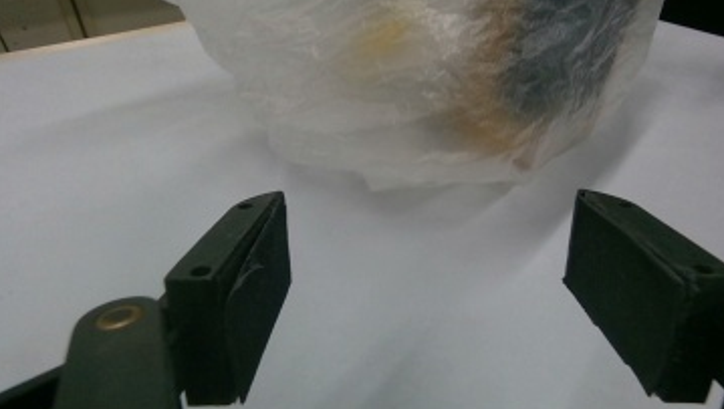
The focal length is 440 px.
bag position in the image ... <394, 61>
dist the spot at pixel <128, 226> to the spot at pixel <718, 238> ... 306 mm
